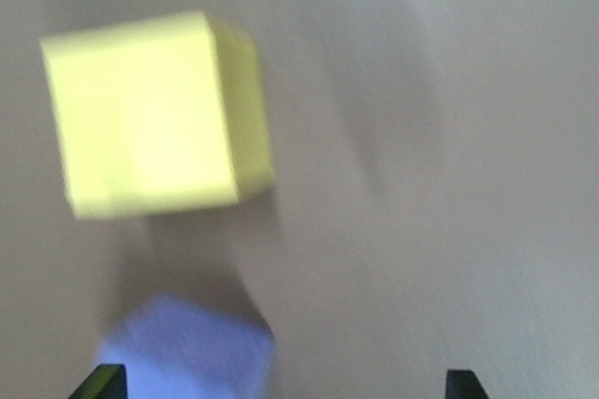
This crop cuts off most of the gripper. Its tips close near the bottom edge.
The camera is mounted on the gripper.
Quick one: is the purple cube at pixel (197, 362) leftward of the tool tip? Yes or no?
yes
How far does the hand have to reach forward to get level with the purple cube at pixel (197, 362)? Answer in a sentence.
The forward offset of the purple cube at pixel (197, 362) from the gripper's fingertips along the gripper's pointing direction is 2.6 inches.
